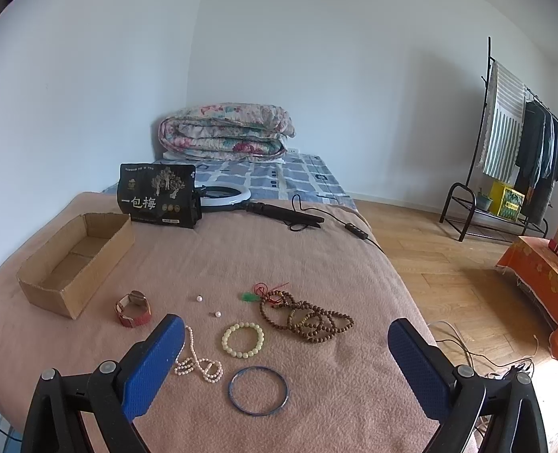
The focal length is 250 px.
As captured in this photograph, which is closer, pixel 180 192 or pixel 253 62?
pixel 180 192

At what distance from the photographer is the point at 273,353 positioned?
29.5cm

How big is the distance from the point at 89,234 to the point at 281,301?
499 mm

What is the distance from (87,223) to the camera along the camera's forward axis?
0.473m

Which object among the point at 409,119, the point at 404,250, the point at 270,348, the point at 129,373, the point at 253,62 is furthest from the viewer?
the point at 409,119

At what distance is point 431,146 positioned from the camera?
1.692 m

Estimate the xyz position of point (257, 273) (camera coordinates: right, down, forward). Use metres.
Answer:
(-0.039, 0.086, 0.445)

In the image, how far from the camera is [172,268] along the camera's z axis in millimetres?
430

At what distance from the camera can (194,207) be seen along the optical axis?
1.885 feet

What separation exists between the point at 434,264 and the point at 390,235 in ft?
1.105

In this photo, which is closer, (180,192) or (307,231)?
(180,192)

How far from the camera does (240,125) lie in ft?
3.981

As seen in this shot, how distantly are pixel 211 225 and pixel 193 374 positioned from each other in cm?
39.9

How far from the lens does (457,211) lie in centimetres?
185.5

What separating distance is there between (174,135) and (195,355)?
4.111ft

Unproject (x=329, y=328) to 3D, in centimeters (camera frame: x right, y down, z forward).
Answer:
(7.5, 15.1, 33.8)

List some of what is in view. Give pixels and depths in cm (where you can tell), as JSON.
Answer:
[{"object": "pearl necklace", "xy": [196, 363]}, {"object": "orange-covered table", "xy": [553, 286]}, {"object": "clothes rack", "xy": [479, 127]}, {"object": "red-strapped watch", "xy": [132, 308], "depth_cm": 32.3}, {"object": "ring light", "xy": [224, 195]}, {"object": "black snack bag", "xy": [156, 197], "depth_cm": 56.2}]

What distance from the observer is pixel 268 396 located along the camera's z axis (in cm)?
23.6
